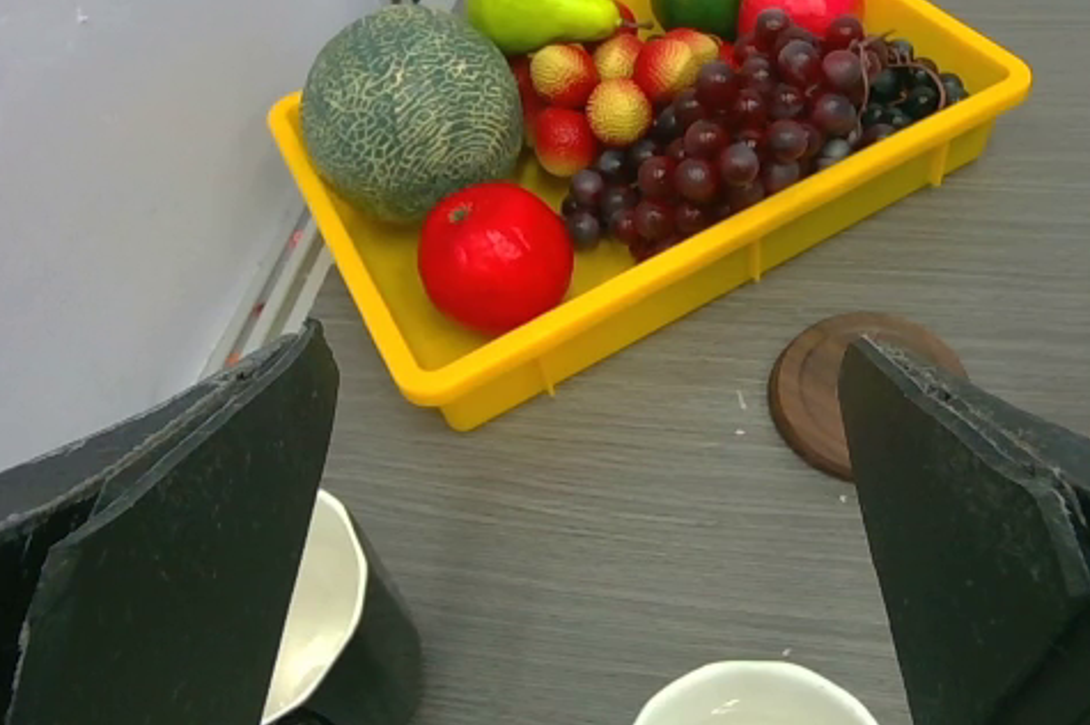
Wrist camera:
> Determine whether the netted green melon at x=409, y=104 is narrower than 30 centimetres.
yep
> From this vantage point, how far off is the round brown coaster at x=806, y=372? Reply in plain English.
The round brown coaster at x=806, y=372 has a depth from the camera of 42.8 centimetres.
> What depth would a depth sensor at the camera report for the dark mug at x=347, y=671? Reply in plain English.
The estimated depth of the dark mug at x=347, y=671 from the camera is 27.7 centimetres.
